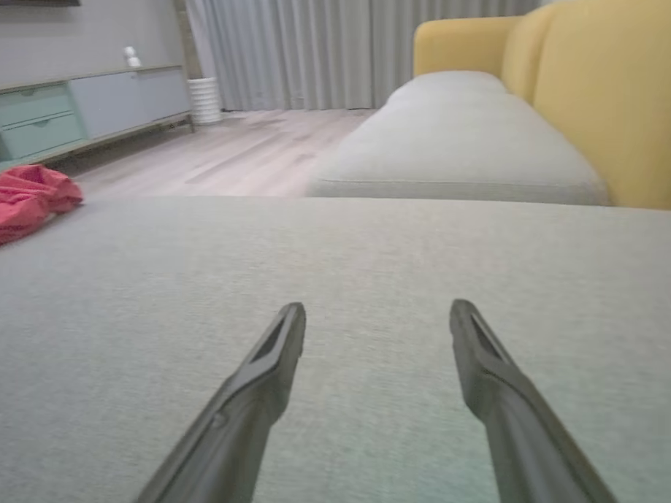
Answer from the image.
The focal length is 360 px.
> Estimate the camera's range to pixel (134, 485).
[A] 170 mm
[B] 111 mm
[C] 73 mm
A
> Estimate the camera's range to pixel (287, 229).
[A] 377 mm
[B] 228 mm
A
> Estimate the camera's range to pixel (418, 402).
[A] 313 mm
[B] 182 mm
B
> Estimate the camera's range to the backrest at (670, 102).
[A] 474 mm
[B] 300 mm
[C] 750 mm
A
> Estimate the camera's range to pixel (373, 25).
[A] 1622 mm
[B] 3441 mm
B
> Estimate the camera's range to pixel (558, 449).
[A] 26 mm
[B] 56 mm
B
> Which is the more distant of pixel (179, 125) and pixel (532, 54)?
[A] pixel (179, 125)
[B] pixel (532, 54)
A
> How far apart, point to point, are the backrest at (670, 102) and pixel (134, 485)?
[A] 1490 mm
[B] 729 mm
[C] 3046 mm
B
